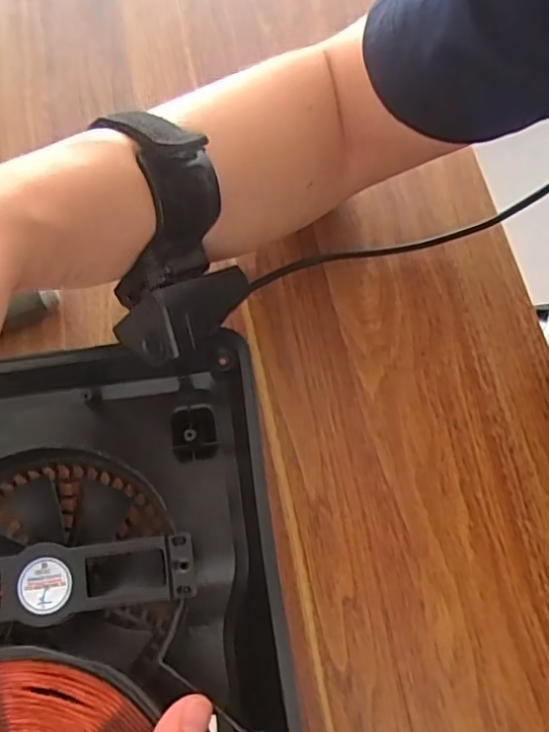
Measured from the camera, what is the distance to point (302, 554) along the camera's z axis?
315 mm

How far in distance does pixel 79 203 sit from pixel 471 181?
0.963 feet

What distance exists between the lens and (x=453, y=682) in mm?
297

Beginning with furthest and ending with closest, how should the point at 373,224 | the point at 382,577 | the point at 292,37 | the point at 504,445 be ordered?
the point at 292,37 > the point at 373,224 > the point at 504,445 > the point at 382,577

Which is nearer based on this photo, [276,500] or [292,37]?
[276,500]

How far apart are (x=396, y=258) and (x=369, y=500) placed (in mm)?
157

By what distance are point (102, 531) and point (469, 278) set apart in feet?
0.897

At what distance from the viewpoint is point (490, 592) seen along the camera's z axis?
0.316 m

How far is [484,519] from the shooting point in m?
0.330

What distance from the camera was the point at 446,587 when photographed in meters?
0.315

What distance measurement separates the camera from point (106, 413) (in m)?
0.314

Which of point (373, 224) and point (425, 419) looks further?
point (373, 224)

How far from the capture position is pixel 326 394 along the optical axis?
352mm

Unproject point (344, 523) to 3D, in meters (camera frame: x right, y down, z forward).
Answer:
(0.038, 0.088, 0.323)

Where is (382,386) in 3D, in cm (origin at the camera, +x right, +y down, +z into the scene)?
(6.3, 1.4, 35.6)

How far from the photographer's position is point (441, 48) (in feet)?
0.848

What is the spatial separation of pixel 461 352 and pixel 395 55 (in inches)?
6.71

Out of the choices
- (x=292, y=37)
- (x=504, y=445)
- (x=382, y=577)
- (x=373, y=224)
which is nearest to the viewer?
(x=382, y=577)

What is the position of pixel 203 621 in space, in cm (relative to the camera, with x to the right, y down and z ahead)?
(-3.6, 12.8, 28.0)

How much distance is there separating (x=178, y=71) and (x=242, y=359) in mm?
274

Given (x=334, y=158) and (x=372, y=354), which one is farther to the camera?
(x=372, y=354)

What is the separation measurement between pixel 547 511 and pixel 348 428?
0.381 ft

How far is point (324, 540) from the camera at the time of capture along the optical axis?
0.319 metres
